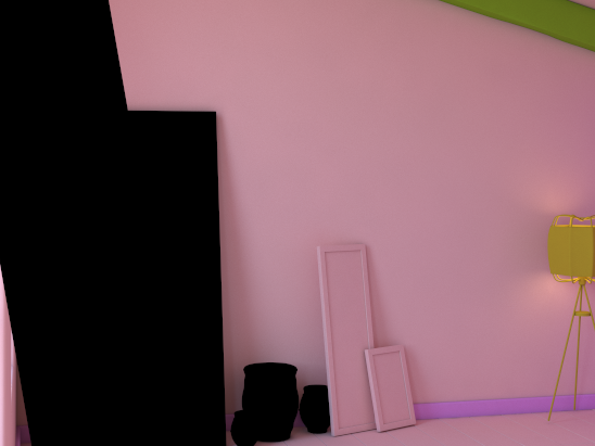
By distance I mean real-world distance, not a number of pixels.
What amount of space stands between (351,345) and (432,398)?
836 millimetres

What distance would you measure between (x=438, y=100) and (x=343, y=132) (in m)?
0.77

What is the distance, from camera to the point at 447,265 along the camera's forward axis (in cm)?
714

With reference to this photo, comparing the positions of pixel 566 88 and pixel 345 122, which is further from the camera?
pixel 566 88

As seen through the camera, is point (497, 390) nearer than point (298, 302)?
No

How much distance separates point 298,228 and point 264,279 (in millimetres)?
430

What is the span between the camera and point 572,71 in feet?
24.1

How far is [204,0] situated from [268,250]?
179cm

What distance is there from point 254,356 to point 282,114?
1.70 m

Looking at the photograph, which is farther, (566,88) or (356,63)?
(566,88)

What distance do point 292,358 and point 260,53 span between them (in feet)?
7.07

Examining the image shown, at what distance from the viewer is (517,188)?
7262 mm

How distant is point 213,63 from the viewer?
21.6ft

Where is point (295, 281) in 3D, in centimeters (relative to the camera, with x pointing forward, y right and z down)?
(682, -1, 41)

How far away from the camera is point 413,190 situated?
7.04 meters

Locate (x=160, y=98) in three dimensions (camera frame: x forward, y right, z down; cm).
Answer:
(650, -94, -85)

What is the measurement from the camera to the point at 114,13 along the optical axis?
6.39 metres

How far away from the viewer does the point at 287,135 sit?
6756mm

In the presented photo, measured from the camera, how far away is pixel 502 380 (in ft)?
23.9

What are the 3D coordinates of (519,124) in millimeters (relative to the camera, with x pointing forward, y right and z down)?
(7245, 1655, -741)

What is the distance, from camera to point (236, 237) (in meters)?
6.69
